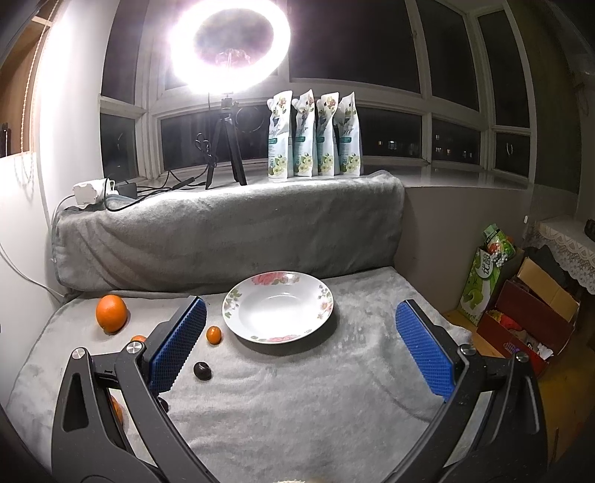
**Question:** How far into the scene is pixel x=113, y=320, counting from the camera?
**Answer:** Approximately 28.8 cm.

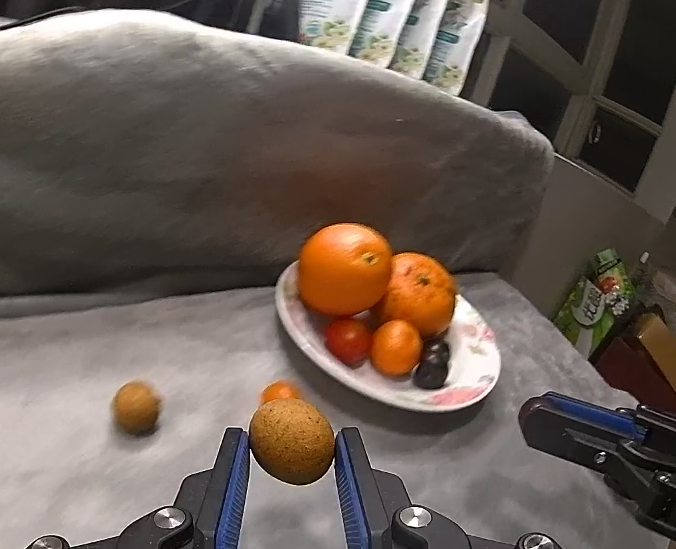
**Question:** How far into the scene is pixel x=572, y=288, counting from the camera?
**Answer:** Approximately 75.5 cm.

